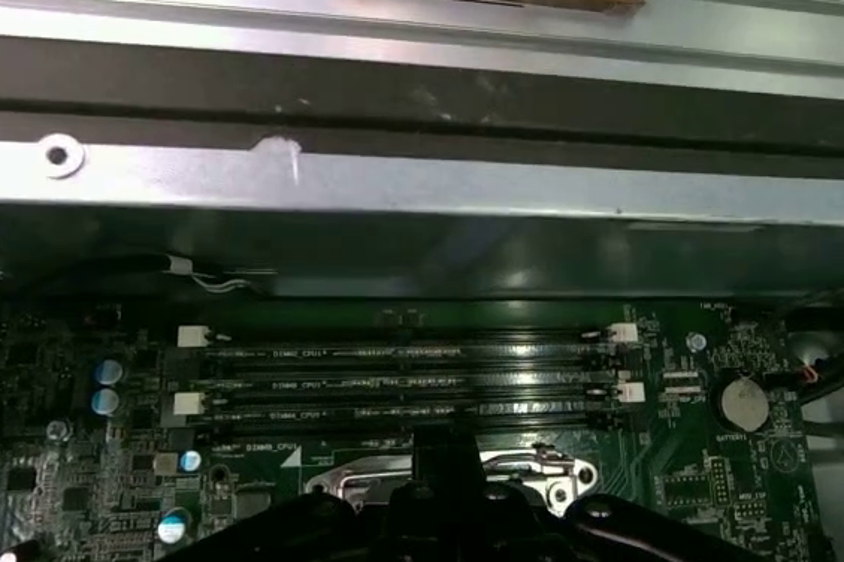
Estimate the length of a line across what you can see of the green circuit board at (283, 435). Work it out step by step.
Actual span ~ 28.7 cm
Opposite edges: (2, 435), (802, 435)
Span in the image = 802 - 2 = 800 px
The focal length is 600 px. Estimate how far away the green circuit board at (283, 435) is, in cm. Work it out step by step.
Depth = focal length * actual span / span in the image = 600 * 28.7 / 800 = 21.5 cm
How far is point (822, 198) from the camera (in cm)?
8.0
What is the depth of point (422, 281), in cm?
18.4
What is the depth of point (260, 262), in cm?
16.1
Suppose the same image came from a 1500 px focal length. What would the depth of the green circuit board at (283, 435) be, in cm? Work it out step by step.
Depth = focal length * actual span / span in the image = 1500 * 28.7 / 800 = 53.8 cm
